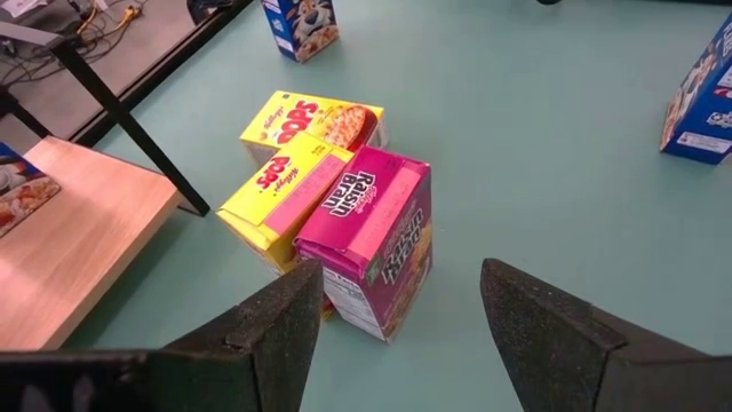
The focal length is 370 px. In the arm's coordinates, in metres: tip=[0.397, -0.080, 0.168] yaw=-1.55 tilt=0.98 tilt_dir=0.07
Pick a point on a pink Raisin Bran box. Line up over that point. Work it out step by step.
Pink Raisin Bran box: at (370, 243)
Where the gripper would land: (407, 388)
Gap right in the image ≈ -0.013 m
Gap up in the image ≈ 0.040 m
Image right, in the arm's axes = (cos(yaw), sin(yaw)) = (cos(-1.55), sin(-1.55)) = (0.021, -1.000)
Image up, in the arm's axes = (-sin(yaw), cos(yaw)) = (1.000, 0.021)
Move = gap right * image right + gap up * image up = -0.013 * (0.021, -1.000) + 0.040 * (1.000, 0.021) = (0.040, 0.014) m
New position = tip + move = (0.397, -0.080) + (0.040, 0.014) = (0.437, -0.066) m
Length of the move = sqrt(0.040^2 + 0.014^2) = 0.042 m
Lined up before moving (within 0.02 m)? 0.042 >= 0.02, so no
